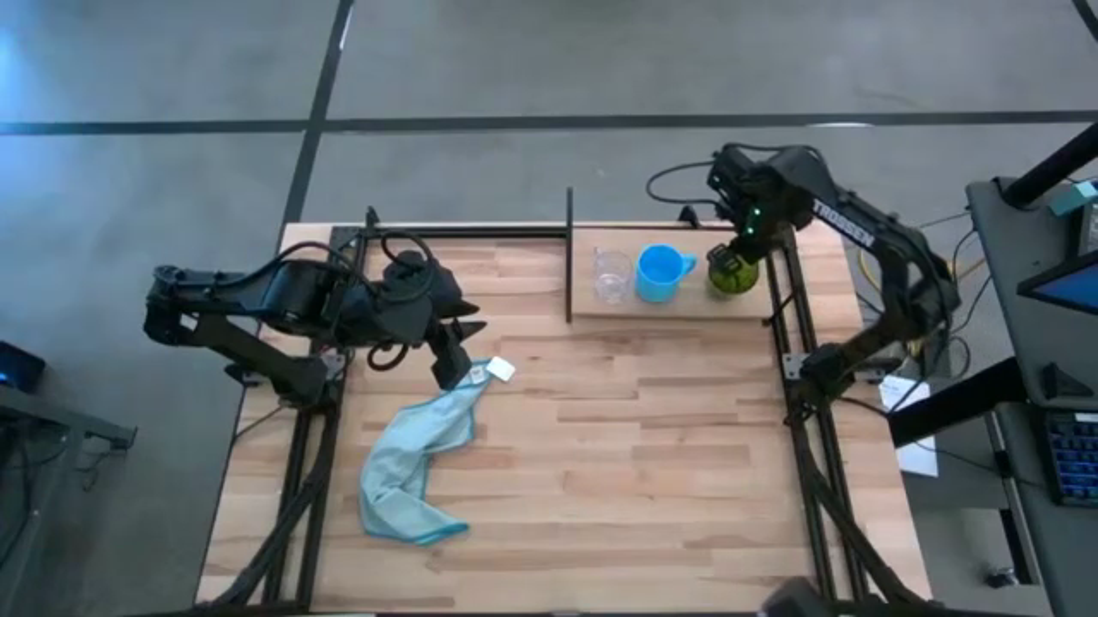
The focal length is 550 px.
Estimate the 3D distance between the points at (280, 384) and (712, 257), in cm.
73.4
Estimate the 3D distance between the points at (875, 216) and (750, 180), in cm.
16.6
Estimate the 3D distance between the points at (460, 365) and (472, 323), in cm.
9.7
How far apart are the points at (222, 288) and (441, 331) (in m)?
0.240
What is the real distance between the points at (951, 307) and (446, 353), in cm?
61.8
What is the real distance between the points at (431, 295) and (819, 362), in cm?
64.7
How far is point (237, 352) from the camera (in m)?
0.778
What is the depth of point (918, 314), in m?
0.671
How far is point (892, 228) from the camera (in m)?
0.673
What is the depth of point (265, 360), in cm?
82.7
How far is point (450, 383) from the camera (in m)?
0.639
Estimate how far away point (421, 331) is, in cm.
64.9
